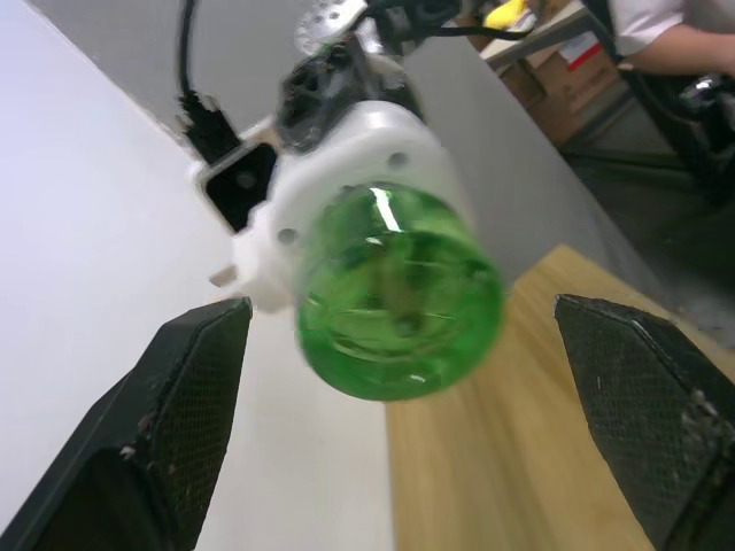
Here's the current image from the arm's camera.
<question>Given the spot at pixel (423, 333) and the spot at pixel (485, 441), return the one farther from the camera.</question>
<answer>spot at pixel (485, 441)</answer>
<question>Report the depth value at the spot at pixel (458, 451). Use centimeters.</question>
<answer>43.3</answer>
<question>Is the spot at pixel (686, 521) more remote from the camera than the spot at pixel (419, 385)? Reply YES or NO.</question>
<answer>NO</answer>
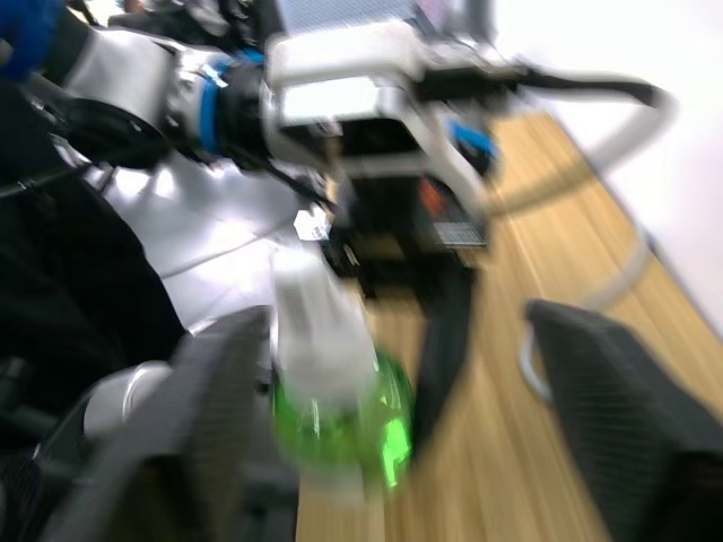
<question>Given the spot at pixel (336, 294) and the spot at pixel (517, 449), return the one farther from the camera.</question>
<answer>spot at pixel (517, 449)</answer>
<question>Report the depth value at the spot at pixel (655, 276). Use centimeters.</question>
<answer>35.0</answer>
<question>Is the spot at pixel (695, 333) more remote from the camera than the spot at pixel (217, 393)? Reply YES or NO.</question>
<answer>YES</answer>
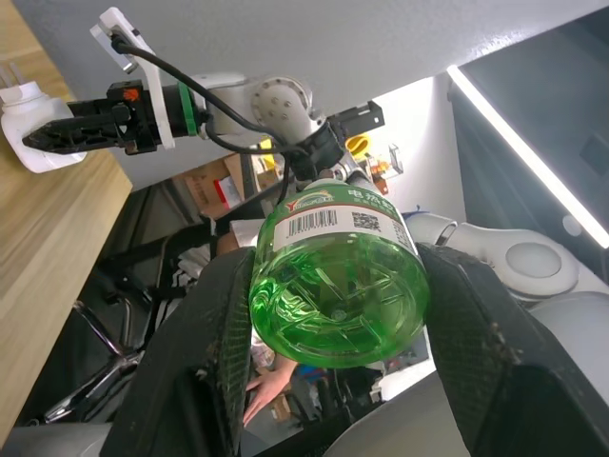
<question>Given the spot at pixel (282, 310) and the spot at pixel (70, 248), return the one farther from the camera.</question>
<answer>spot at pixel (70, 248)</answer>
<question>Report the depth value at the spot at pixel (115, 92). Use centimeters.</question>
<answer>32.3</answer>
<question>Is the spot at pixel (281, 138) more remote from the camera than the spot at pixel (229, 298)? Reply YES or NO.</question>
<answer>YES</answer>
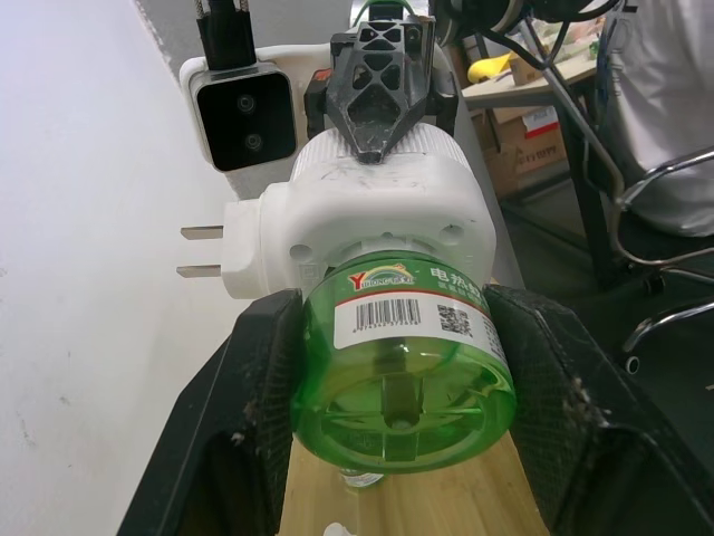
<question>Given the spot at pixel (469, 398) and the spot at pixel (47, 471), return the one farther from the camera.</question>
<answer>spot at pixel (47, 471)</answer>
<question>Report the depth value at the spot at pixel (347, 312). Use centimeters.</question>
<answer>7.8</answer>
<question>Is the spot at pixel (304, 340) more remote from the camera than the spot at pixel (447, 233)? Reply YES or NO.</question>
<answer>NO</answer>
